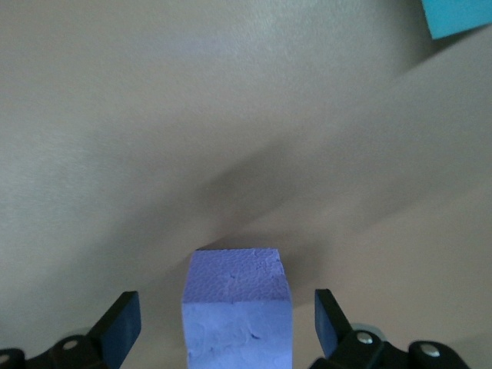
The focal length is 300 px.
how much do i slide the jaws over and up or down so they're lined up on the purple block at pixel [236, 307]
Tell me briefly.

0.5 cm to the right and 0.0 cm down, roughly.

